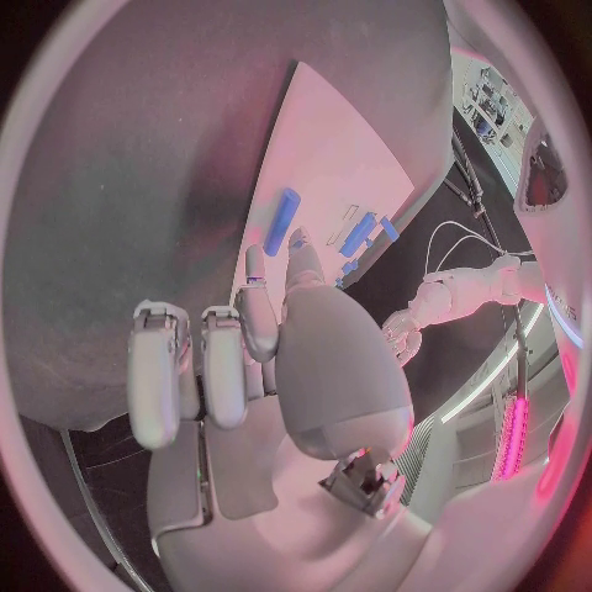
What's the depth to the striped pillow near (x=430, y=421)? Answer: not found
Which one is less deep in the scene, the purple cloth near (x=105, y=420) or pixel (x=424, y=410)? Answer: can't see any purple cloth
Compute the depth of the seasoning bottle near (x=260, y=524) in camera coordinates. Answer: no seasoning bottle visible
